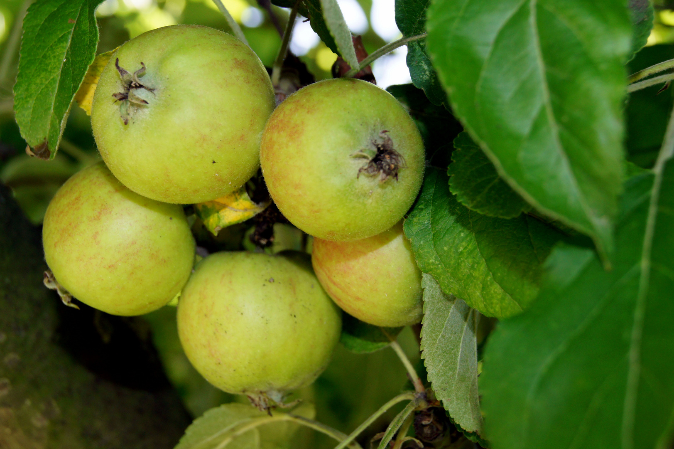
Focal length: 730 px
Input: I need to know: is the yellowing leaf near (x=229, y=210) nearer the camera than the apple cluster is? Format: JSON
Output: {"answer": false}
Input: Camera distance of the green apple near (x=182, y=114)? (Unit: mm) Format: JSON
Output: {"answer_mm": 238}
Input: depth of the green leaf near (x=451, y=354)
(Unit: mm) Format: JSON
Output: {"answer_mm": 266}
